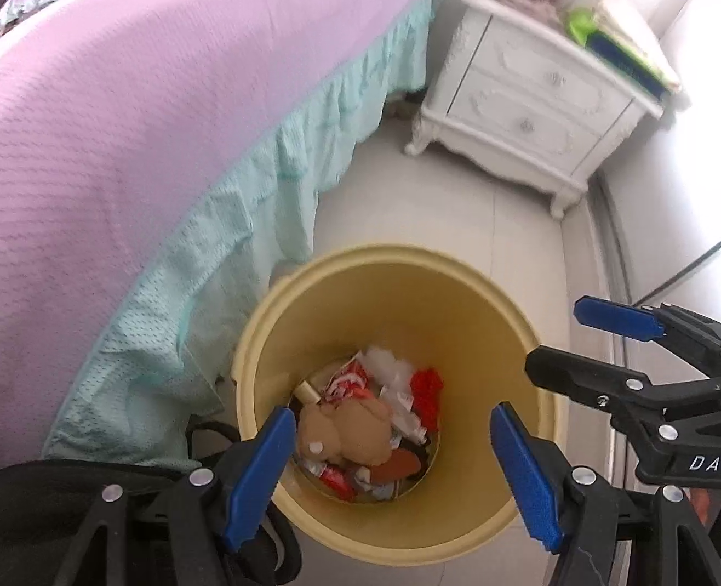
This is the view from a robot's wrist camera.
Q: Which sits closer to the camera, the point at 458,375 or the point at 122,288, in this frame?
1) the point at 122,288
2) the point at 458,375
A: 1)
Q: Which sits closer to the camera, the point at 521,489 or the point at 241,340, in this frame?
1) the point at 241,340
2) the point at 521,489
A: 2)
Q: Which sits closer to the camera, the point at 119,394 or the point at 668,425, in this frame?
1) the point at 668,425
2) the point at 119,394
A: 1)
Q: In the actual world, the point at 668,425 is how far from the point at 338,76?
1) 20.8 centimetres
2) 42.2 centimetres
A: 2)
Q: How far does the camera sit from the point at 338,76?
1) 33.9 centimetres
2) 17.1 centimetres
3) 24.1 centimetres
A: 1)
